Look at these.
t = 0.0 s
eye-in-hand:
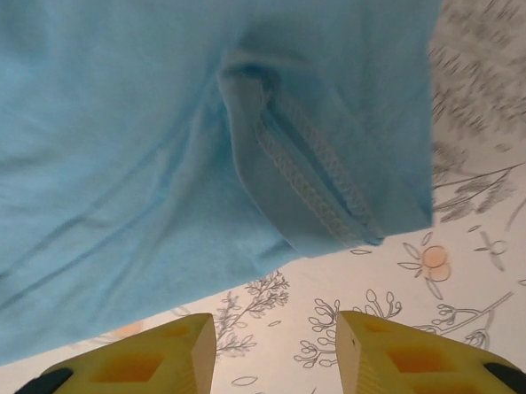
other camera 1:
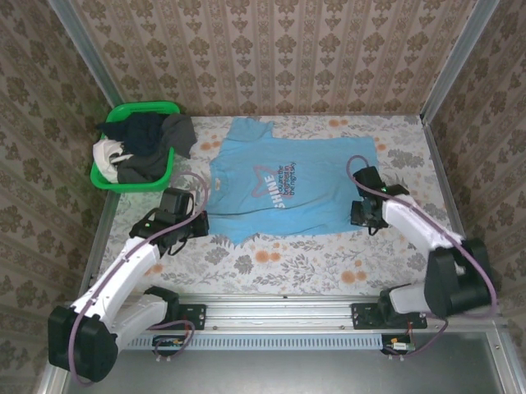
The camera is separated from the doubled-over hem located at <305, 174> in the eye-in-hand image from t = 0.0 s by 140 millimetres.
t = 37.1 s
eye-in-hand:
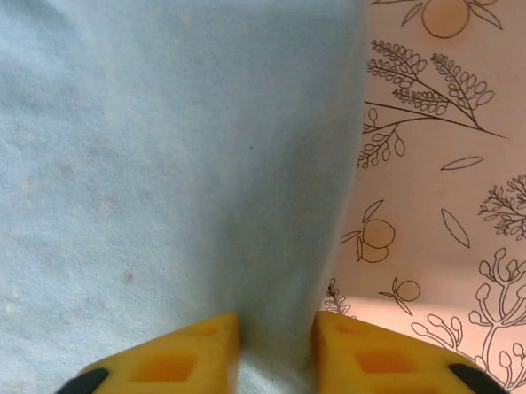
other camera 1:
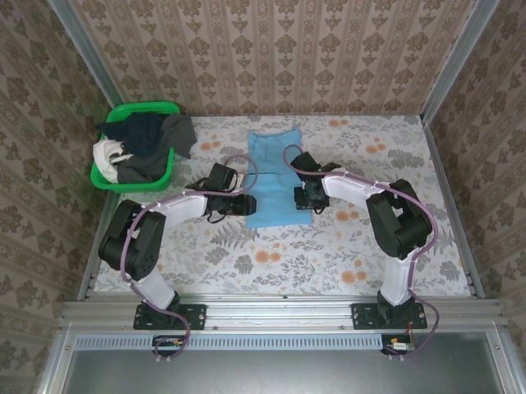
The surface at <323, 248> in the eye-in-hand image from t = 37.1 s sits 96 millimetres from the camera.
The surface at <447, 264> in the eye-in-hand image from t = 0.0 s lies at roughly 150 millimetres from the camera.
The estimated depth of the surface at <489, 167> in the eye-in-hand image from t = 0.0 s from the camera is 144 millimetres.
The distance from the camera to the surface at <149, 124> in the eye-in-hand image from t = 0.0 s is 139 millimetres.
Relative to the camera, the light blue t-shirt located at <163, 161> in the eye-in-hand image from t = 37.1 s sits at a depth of 93 millimetres.
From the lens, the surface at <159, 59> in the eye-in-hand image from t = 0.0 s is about 136 millimetres away.
